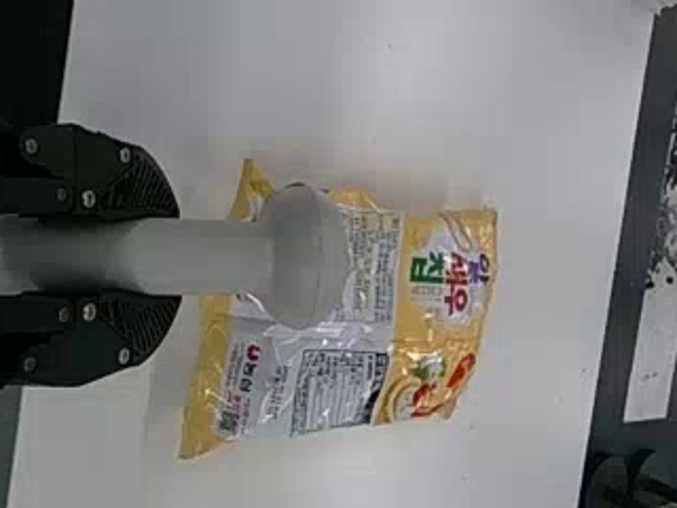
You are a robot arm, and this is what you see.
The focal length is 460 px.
Q: What depth would a depth sensor at the camera report for the shiny yellow-and-silver snack bag at x=324, y=392 (millimetres)?
A: 295 millimetres.
Q: Let me know whether the point at x=352, y=73 is farther from the camera than 200 millimetres.
A: Yes.
Q: I need to know which is nearer the camera, the point at x=178, y=335 or the point at x=625, y=312.
A: The point at x=178, y=335.
Q: Estimate the true distance between the point at x=546, y=352 and the shiny yellow-and-silver snack bag at x=324, y=392. I need it in millimetres.
A: 321 millimetres.
Q: what's the real distance the point at x=352, y=73 to the point at x=58, y=409
I need it in millimetres.
A: 303 millimetres.
